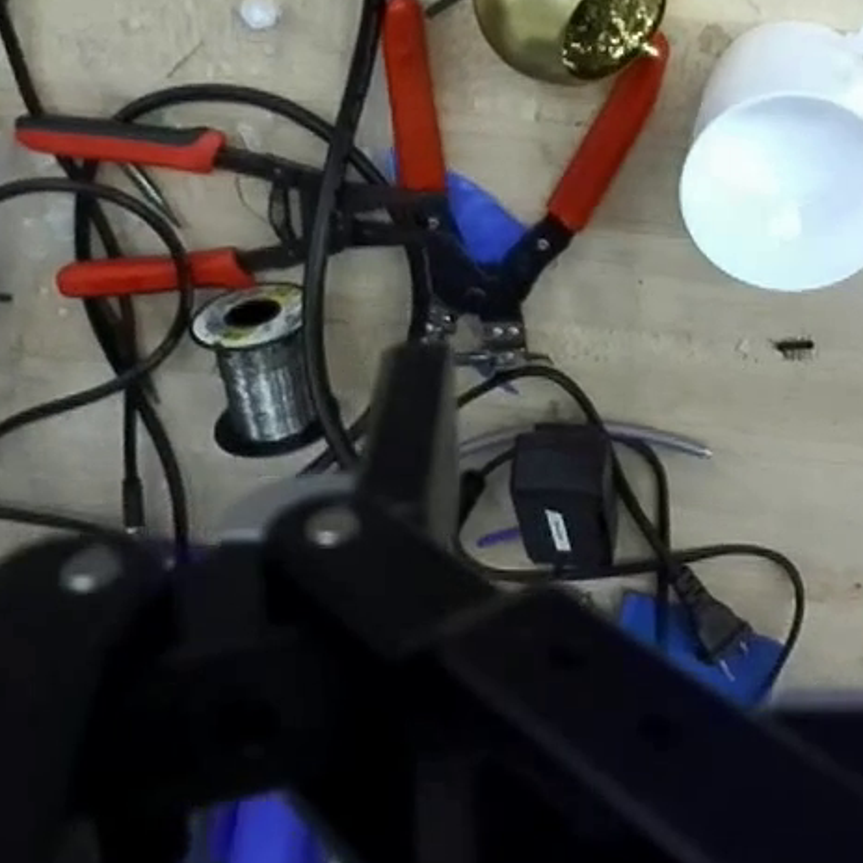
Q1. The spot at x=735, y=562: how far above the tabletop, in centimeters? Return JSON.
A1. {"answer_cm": 0.0}

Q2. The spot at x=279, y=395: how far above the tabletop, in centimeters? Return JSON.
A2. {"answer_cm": 4.7}

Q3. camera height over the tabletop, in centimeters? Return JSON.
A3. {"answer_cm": 49.0}

